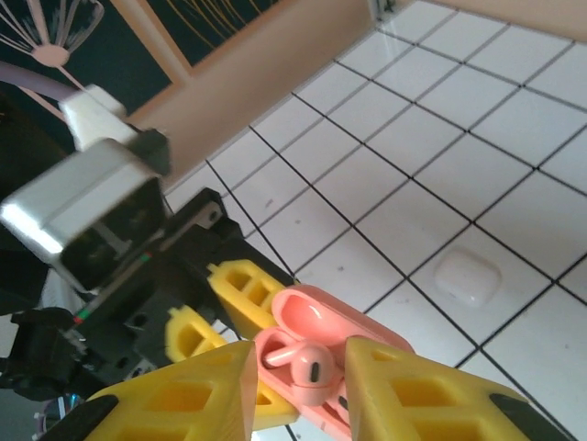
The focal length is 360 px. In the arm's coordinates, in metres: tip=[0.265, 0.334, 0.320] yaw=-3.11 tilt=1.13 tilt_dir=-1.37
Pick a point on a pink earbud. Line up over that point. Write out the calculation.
Pink earbud: at (310, 360)
Going straight down, the gripper lands at: (333, 384)
Error right in the picture: about -0.006 m
Error up in the picture: about 0.007 m
Picture right, in the arm's axes = (cos(yaw), sin(yaw)) = (cos(-3.11), sin(-3.11)) = (-1.000, -0.032)
Picture up, in the arm's axes = (-sin(yaw), cos(yaw)) = (0.032, -1.000)
Move = error right * picture right + error up * picture up = -0.006 * (-1.000, -0.032) + 0.007 * (0.032, -1.000) = (0.006, -0.007) m
Target = tip + move = (0.265, 0.334) + (0.006, -0.007) = (0.271, 0.327) m
Length of the move = sqrt(0.006^2 + (-0.007)^2) = 0.009 m
Lined up before the move (within 0.02 m)? 0.009 < 0.02, so yes
